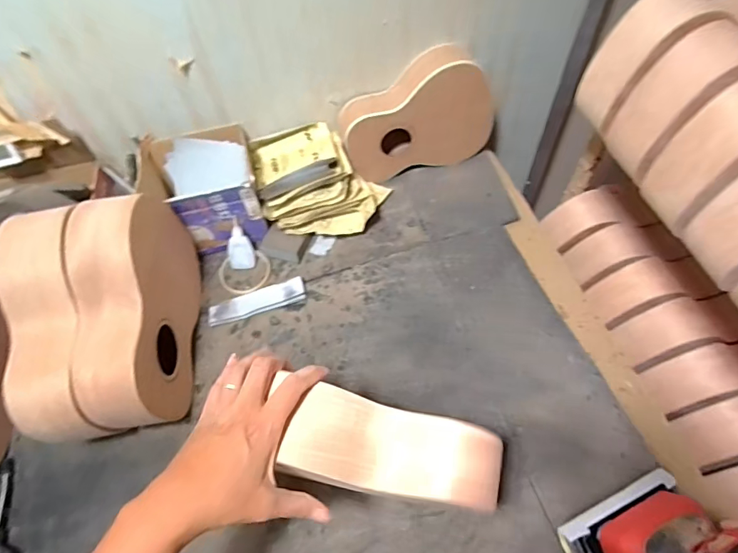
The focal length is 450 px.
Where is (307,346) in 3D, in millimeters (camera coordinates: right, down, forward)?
(-94, 108, 695)

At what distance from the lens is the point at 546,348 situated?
2.148ft

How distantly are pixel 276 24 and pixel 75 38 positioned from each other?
268mm

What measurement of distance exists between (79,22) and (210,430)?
1.819 ft

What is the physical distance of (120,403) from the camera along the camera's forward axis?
0.503 meters

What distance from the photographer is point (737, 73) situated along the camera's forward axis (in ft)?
1.421

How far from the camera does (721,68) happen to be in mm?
441

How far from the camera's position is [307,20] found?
0.680 m

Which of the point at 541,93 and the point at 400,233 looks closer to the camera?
the point at 400,233

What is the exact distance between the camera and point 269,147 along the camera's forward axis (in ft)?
2.696

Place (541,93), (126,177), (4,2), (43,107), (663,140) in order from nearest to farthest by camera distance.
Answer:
(663,140) < (4,2) < (43,107) < (126,177) < (541,93)

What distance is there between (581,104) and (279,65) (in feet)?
1.489

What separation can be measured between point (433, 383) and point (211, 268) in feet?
1.361

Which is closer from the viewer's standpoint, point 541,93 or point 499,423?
point 499,423

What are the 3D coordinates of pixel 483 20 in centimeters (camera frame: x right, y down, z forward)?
(18.9, -42.1, 75.0)

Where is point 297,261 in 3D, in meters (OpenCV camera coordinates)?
(-0.123, -0.025, 0.776)

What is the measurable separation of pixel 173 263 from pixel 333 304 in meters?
0.244

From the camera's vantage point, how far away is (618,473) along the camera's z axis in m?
0.574

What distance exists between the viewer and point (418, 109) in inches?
30.15

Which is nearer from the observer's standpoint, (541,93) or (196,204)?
(196,204)

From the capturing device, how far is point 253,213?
745 millimetres

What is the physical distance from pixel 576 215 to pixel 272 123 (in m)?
0.556

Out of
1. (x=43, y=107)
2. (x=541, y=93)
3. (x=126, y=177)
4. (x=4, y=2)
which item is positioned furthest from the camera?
(x=541, y=93)
